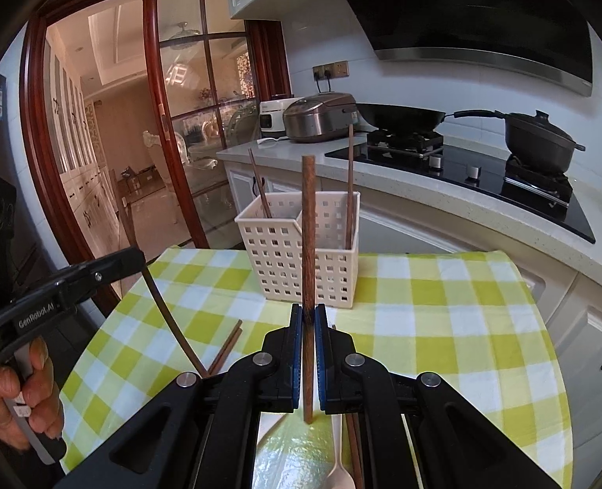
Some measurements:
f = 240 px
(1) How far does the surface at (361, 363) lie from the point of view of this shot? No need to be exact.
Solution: 75 millimetres
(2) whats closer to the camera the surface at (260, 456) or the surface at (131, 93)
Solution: The surface at (260, 456)
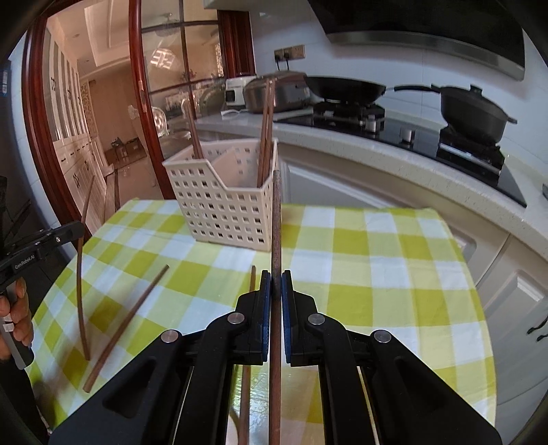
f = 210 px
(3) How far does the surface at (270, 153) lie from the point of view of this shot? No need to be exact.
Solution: 281 millimetres
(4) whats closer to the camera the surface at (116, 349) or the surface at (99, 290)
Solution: The surface at (116, 349)
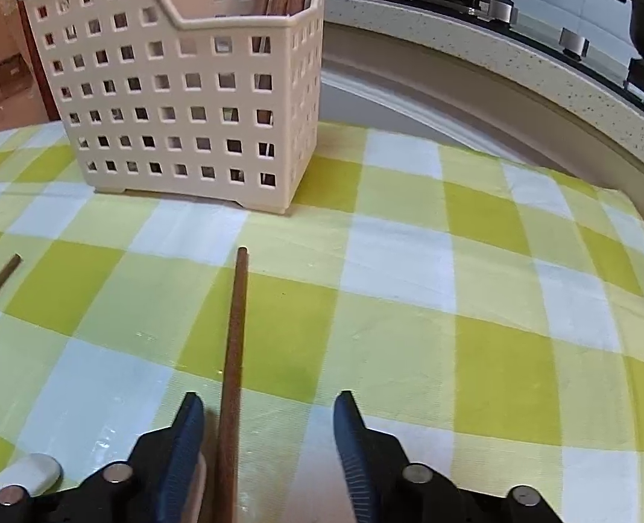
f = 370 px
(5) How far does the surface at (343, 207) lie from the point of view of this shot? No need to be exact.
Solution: 214 millimetres
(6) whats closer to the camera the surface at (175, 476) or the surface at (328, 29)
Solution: The surface at (175, 476)
